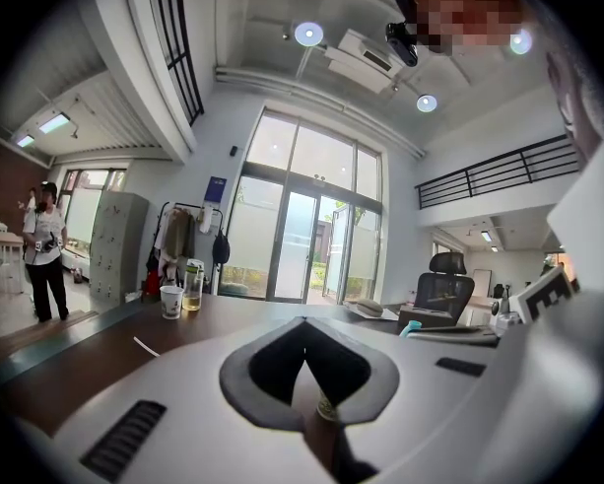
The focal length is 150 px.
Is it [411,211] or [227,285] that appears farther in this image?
[411,211]

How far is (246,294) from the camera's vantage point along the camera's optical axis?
2614 mm

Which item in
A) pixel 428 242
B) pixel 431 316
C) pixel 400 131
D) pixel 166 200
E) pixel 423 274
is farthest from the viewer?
pixel 428 242

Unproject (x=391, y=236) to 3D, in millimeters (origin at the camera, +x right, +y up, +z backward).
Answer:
(2131, 142, -3232)

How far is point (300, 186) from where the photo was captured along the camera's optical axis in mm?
2930

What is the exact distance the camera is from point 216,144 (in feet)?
7.40

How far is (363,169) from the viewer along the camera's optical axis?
11.500 feet

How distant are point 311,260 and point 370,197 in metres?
2.23

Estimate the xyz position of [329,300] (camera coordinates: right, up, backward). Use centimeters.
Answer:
(63.5, -133.9, -326.0)

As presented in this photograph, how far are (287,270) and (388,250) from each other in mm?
2358

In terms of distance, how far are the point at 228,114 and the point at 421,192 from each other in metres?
5.21

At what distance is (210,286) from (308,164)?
9.898 feet

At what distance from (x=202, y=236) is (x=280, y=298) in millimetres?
1771

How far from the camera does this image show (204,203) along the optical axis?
85.10 inches

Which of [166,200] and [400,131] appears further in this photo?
[400,131]

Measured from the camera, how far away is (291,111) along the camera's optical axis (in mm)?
2927

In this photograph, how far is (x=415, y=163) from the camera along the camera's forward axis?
3688mm

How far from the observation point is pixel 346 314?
0.65 metres

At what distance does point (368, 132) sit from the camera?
10.617 feet

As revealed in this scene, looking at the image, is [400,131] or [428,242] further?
[428,242]

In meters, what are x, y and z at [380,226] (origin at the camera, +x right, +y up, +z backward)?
(1.957, 0.393, -3.439)

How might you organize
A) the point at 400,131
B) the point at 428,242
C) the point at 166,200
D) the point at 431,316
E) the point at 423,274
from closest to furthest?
the point at 431,316 < the point at 423,274 < the point at 166,200 < the point at 400,131 < the point at 428,242

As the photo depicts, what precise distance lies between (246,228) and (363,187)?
113.69 inches
